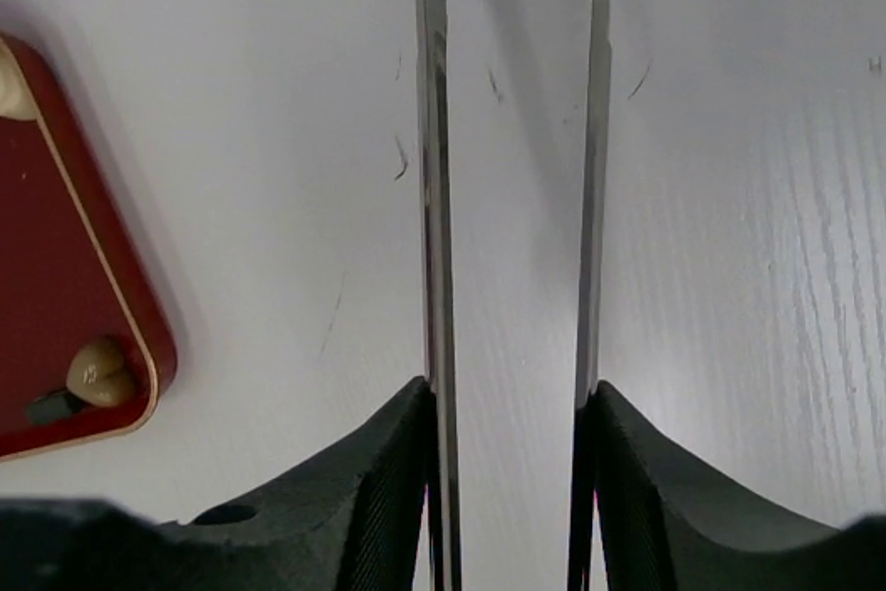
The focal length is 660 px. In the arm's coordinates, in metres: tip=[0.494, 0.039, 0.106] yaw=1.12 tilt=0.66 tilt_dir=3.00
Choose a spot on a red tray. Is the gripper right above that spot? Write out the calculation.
Red tray: at (67, 284)
Spot straight below the gripper: (570, 310)
Error right in the picture ≈ -0.209 m
Error up in the picture ≈ 0.001 m
Picture right, in the arm's axes = (cos(yaw), sin(yaw)) = (cos(1.12), sin(1.12)) = (0.436, 0.900)
Picture up, in the arm's axes = (-sin(yaw), cos(yaw)) = (-0.900, 0.436)
Move = error right * picture right + error up * picture up = -0.209 * (0.436, 0.900) + 0.001 * (-0.900, 0.436) = (-0.092, -0.188) m
Goal = tip + move = (0.494, 0.039) + (-0.092, -0.188) = (0.402, -0.149) m
Length of the move = sqrt((-0.092)^2 + (-0.188)^2) = 0.209 m
Lined up (within 0.02 m)? 0.209 >= 0.02, so no
